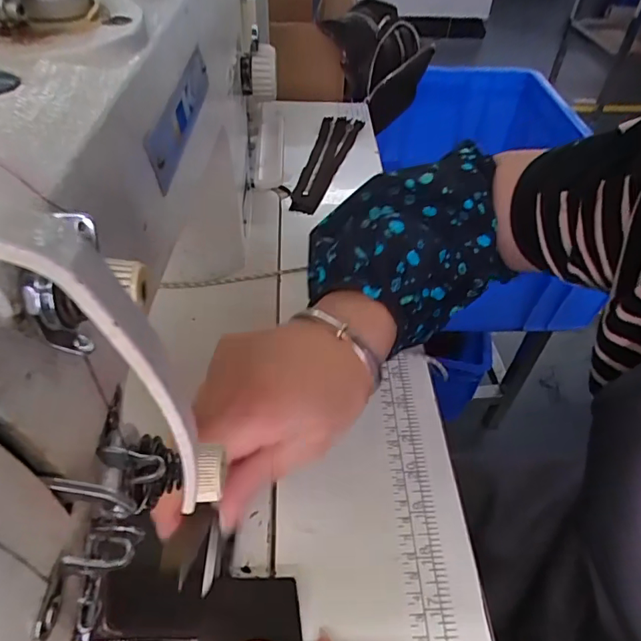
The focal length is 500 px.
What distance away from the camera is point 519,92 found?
1.01 m

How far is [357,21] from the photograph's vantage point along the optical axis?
1.997 ft

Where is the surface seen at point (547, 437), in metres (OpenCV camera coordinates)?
(0.527, 0.272, 1.162)

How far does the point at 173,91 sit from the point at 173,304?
20.3cm

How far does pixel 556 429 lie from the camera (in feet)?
3.82

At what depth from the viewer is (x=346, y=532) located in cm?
28.8

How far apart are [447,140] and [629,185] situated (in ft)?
2.70

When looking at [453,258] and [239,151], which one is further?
[239,151]

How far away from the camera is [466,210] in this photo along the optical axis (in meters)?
0.35

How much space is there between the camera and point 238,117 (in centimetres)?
43.5

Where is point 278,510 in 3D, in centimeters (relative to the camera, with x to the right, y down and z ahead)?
(-2.5, 11.1, 29.1)

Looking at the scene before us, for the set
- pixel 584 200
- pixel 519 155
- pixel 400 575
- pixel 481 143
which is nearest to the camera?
pixel 400 575

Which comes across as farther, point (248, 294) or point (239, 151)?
point (239, 151)

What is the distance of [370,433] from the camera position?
33.3 centimetres

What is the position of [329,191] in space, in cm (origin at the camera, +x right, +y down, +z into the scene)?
(0.9, -13.2, 51.3)

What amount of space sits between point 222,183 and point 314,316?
15.6 cm

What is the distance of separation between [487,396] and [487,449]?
0.472 feet

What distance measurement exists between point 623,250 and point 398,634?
9.78 inches

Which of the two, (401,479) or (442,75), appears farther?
(442,75)

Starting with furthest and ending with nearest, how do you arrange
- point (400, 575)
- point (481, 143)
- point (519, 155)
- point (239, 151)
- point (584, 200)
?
1. point (481, 143)
2. point (239, 151)
3. point (519, 155)
4. point (584, 200)
5. point (400, 575)

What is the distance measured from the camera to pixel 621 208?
291 millimetres

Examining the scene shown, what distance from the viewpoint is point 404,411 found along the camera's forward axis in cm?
34.4

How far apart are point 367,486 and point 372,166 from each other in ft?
1.25
